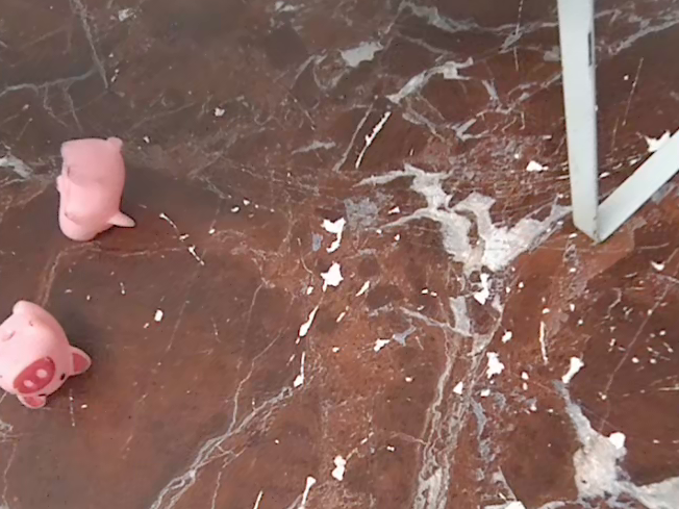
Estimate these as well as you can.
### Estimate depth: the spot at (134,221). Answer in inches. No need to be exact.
I'd say 14 in.

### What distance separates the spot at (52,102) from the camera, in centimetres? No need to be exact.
Maybe 45 cm.

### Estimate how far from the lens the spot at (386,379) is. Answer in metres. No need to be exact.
Its depth is about 0.27 m.

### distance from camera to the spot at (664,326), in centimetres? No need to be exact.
Estimated at 24 cm.

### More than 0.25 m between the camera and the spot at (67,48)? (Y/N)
Y

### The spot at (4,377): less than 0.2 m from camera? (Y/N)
N

